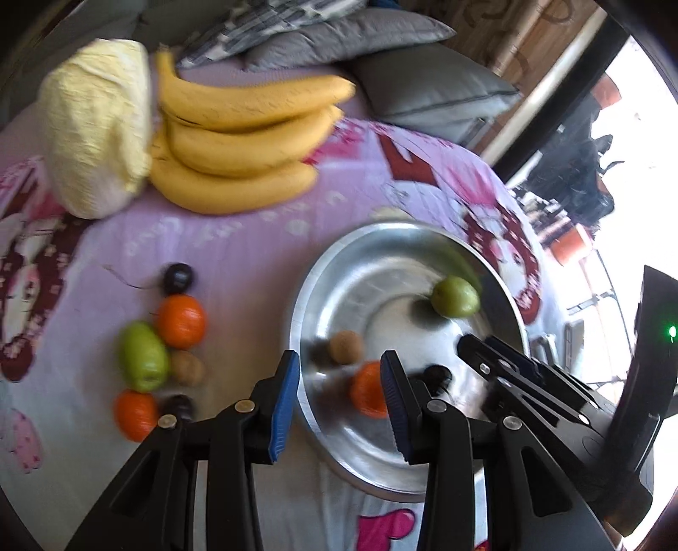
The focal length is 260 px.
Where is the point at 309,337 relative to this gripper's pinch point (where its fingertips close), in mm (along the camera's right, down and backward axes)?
(-20, -2, -49)

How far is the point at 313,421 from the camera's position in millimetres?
139

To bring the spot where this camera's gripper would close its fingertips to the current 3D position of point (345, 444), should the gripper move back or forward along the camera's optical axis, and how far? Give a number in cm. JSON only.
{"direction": "forward", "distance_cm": 2.5}

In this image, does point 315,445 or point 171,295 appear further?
point 171,295

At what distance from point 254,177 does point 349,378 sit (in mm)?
188

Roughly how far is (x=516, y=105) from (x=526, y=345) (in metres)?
0.619

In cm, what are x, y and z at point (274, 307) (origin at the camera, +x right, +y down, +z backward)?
(-4.8, 1.2, -19.2)

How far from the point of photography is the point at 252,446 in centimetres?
6.7

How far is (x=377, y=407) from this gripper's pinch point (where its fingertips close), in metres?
0.053

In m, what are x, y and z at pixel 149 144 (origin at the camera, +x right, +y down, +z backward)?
(-0.164, -0.128, -0.155)

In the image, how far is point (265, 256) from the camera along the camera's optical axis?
0.207m

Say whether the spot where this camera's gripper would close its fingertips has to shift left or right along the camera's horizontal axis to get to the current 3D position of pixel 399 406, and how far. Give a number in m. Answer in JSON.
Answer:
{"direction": "right", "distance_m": 0.022}

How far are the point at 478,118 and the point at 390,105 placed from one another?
204mm

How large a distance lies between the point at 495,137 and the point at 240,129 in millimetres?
674

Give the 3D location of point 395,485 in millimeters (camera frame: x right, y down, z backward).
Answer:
(39, 132, -137)

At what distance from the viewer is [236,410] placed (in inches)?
3.05

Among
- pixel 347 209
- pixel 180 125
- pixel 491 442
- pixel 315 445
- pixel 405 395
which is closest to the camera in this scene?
pixel 491 442

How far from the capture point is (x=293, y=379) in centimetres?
10.6

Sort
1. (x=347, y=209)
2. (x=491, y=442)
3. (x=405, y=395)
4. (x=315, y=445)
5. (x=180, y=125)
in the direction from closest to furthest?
(x=491, y=442) → (x=405, y=395) → (x=315, y=445) → (x=180, y=125) → (x=347, y=209)

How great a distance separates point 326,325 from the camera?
19.6 cm

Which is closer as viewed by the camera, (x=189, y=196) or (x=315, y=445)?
(x=315, y=445)

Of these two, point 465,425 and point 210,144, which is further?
point 210,144

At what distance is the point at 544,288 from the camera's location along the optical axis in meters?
0.304

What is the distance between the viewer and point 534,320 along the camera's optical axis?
27.5 centimetres

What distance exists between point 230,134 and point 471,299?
0.839 feet

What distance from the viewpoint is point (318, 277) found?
7.14 inches

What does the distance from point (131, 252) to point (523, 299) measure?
43.9 cm
